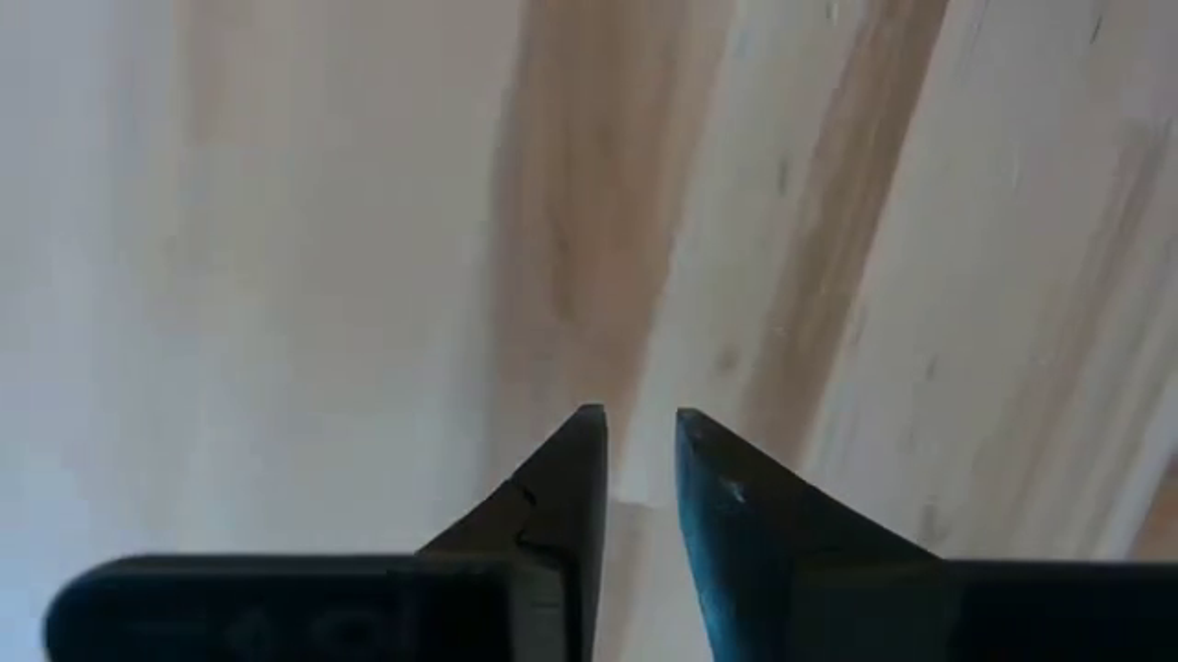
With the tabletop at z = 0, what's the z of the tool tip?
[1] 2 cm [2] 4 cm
[2] 4 cm

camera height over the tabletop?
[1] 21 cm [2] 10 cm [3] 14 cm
[3] 14 cm

